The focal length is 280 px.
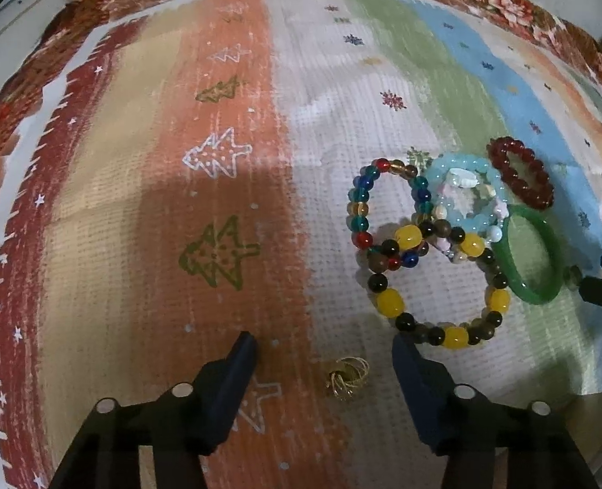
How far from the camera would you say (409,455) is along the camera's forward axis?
99 mm

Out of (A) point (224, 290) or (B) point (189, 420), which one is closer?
(B) point (189, 420)

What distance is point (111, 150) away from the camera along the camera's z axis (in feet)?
0.555

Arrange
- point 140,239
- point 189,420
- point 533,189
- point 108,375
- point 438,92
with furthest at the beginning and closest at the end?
1. point 438,92
2. point 533,189
3. point 140,239
4. point 108,375
5. point 189,420

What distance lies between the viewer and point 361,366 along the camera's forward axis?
119mm

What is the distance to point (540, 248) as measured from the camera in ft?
0.499

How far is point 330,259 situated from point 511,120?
10.00 inches

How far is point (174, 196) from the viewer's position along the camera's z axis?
0.152m

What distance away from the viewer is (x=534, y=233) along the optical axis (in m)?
0.157

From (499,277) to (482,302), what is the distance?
0.063 ft

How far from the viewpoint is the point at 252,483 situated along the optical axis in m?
0.091

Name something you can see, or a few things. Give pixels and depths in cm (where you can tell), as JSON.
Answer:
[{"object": "small gold ornament", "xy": [346, 376], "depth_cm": 11.6}, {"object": "multicolour bead bracelet", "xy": [381, 214]}, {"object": "yellow-and-brown bead bracelet", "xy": [441, 287]}]

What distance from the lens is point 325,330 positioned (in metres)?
0.126

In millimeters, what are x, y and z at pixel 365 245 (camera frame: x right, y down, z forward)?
(33, 1, 143)

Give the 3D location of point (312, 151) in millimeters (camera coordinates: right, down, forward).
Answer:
(7, -58, 168)

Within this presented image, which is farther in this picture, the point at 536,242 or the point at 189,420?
the point at 536,242

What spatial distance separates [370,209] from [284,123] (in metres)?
0.083

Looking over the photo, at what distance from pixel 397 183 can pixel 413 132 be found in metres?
0.054
